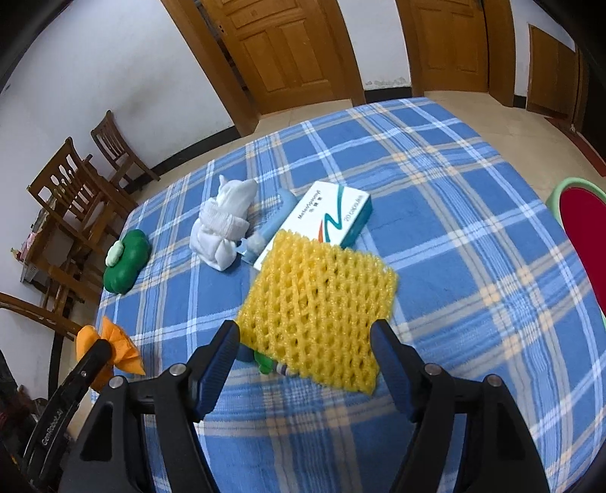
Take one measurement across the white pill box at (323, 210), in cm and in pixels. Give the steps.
True size ~ 5.3 cm
Edges: (298, 203), (365, 223)
Apparent size = sqrt((365 - 298)**2 + (223 - 203)**2) = 70 px
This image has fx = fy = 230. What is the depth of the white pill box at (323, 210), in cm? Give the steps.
Distance from the camera = focal length * true size / apparent size = 230 * 5.3 / 70 = 17.4 cm
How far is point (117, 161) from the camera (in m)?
1.589
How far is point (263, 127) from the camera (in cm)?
158.8
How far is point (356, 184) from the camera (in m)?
0.195
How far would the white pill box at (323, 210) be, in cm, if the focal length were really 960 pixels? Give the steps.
Distance from the camera = focal length * true size / apparent size = 960 * 5.3 / 70 = 72.7 cm
